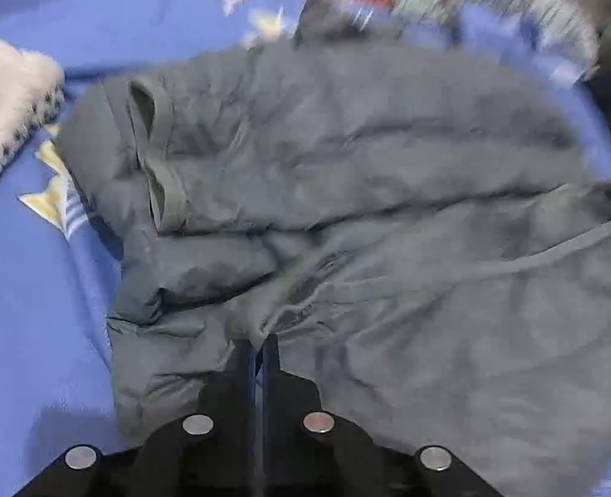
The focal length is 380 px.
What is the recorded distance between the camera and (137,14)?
28.5cm

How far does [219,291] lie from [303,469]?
0.340ft

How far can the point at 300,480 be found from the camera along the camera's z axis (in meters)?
0.064

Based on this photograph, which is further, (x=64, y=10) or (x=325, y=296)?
(x=64, y=10)

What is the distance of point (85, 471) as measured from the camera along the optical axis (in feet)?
0.181

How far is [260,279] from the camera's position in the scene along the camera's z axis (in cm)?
17.2

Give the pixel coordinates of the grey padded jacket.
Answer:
[378, 208]

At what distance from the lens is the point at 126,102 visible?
0.174 metres

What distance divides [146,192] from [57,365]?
10.6cm

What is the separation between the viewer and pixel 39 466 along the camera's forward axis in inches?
5.05

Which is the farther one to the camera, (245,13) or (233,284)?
(245,13)

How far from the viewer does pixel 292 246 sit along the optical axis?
7.10 inches

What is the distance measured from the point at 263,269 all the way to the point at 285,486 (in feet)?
0.379

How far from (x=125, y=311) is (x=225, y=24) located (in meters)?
0.300

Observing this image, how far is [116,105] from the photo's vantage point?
0.174 metres

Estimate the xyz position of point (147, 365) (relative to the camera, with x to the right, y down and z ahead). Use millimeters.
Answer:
(-68, 51, 147)

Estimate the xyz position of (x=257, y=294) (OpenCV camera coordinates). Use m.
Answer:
(-0.021, 0.021, 0.167)
